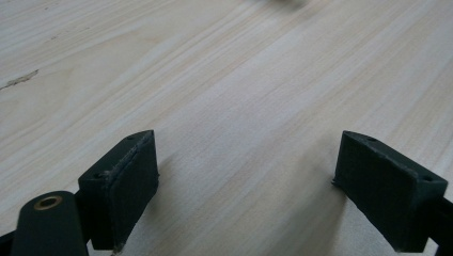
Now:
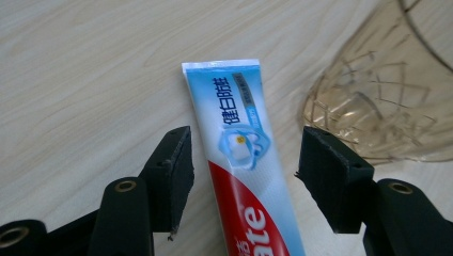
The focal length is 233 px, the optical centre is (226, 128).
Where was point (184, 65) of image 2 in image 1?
out of view
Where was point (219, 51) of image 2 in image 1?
out of view
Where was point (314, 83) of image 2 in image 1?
out of view
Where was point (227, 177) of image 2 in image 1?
out of view
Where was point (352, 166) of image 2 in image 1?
on the gripper
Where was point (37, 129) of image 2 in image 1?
out of view
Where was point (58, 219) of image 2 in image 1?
out of view
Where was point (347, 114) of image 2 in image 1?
out of view
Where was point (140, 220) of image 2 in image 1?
on the gripper
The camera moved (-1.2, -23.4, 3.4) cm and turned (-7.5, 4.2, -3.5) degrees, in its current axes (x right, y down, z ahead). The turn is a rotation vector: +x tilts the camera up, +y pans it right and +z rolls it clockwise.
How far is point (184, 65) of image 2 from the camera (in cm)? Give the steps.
In image 1: out of view, so can't triangulate
Depth ≈ 16.7 cm
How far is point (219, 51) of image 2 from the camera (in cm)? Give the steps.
In image 1: out of view, so can't triangulate
Depth ≈ 18.7 cm
